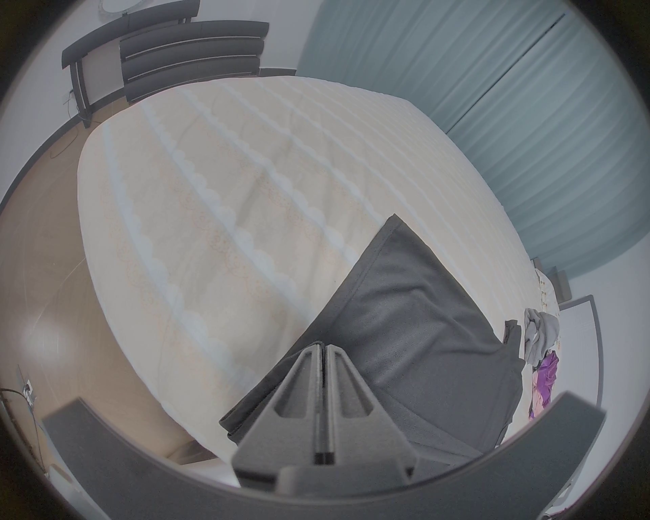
Is pixel (433, 232) less than 20 cm from the camera? Yes or no?

No.

Answer this for the image: pixel (372, 234) closer to the camera than pixel (480, 268)? Yes or no?

Yes.

Depth to pixel (447, 268), please.

25.1 cm.

Compute the depth of pixel (354, 240) in camera coordinates.

Estimated at 19.8 cm.

What's the range from the camera to pixel (169, 323)?

Close to 10.4 cm.

Say the depth of pixel (209, 233).

Close to 13.9 cm.

